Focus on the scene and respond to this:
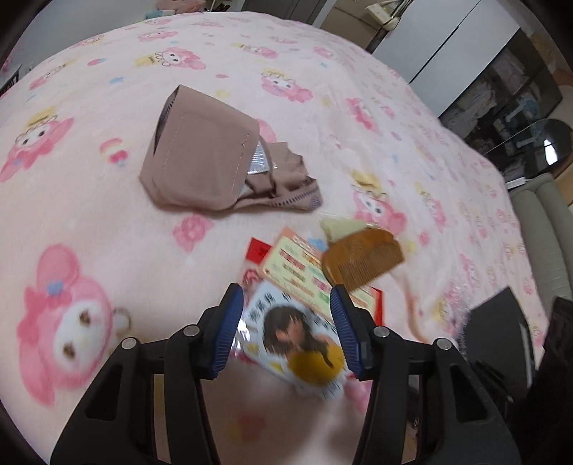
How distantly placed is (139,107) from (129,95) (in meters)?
0.026

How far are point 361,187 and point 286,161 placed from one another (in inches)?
4.22

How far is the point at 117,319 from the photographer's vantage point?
0.085 metres

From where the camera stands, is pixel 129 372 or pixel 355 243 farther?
pixel 355 243

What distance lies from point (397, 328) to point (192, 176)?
0.223 m

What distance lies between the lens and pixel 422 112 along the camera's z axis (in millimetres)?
681

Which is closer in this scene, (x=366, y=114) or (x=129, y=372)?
(x=129, y=372)

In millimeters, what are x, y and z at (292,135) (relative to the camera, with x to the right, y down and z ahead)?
(10, -109, 227)

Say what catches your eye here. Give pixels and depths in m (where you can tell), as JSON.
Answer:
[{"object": "wooden comb", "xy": [362, 259], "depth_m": 0.196}, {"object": "brown cloth pouch", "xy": [203, 165], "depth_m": 0.138}, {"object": "black box", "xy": [501, 332]}, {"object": "girl sticker pack", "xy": [301, 343], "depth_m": 0.138}, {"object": "grey sofa", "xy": [544, 214]}]

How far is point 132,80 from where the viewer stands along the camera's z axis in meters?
0.148

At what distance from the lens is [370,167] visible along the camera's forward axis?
279 millimetres

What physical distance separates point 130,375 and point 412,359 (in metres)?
0.098

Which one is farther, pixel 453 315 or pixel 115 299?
pixel 453 315

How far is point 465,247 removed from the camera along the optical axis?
333mm

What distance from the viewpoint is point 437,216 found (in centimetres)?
32.0

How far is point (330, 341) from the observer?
0.147m

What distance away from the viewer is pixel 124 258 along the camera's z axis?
0.103m

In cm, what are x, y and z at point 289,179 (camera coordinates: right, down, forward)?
(0.5, -4.4, 17.3)
